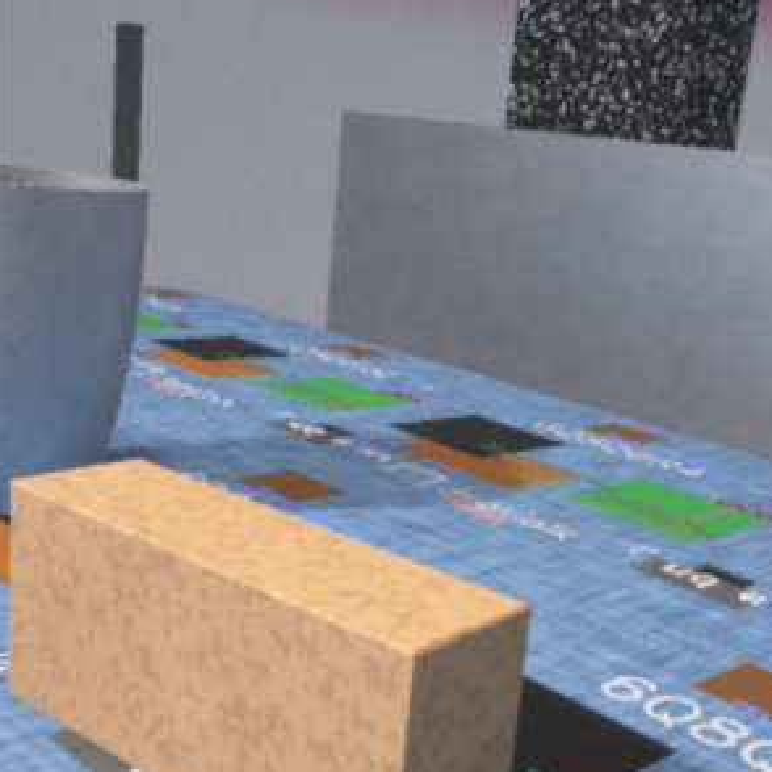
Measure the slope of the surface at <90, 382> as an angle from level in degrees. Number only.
81

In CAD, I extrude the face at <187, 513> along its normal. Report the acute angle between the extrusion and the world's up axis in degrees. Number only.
0

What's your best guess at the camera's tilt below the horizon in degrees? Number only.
12

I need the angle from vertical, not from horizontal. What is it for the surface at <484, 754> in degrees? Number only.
0

